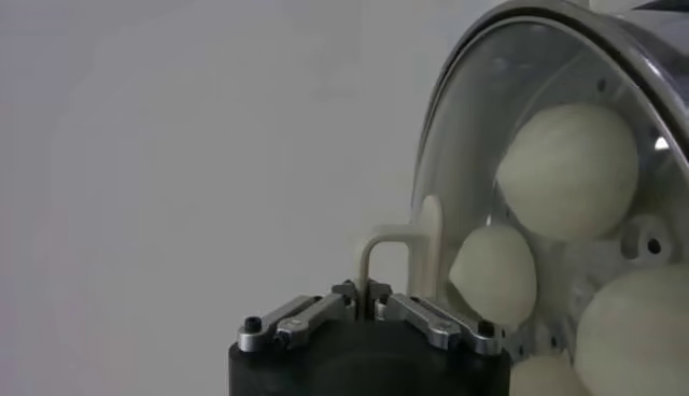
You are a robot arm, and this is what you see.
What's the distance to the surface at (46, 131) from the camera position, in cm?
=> 48.5 cm
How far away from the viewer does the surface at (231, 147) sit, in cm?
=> 49.3 cm
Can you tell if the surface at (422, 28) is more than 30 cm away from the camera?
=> Yes
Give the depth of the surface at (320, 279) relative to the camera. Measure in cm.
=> 50.6 cm
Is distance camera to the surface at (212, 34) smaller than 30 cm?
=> No
